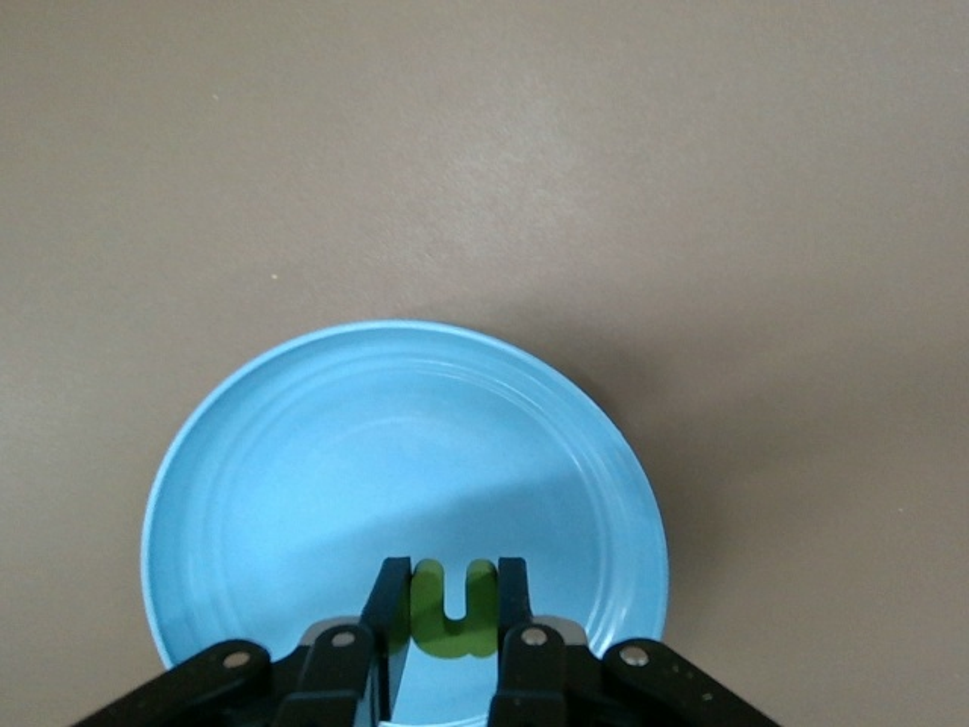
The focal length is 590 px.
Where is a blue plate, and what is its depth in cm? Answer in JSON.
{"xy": [368, 443], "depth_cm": 23.2}
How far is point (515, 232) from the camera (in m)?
0.23
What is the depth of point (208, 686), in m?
0.10
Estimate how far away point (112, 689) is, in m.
0.26
